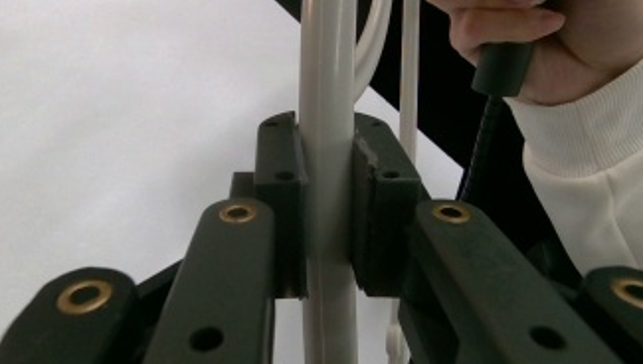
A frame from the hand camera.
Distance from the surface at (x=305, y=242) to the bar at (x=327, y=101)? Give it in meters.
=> approximately 0.033 m
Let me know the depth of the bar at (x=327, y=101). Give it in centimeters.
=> approximately 10.1 cm
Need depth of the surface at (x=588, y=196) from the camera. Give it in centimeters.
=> approximately 25.7 cm
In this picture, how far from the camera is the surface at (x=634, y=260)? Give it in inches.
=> approximately 10.5 in
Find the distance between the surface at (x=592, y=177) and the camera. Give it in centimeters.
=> approximately 25.1 cm
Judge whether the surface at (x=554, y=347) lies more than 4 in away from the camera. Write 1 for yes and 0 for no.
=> 0
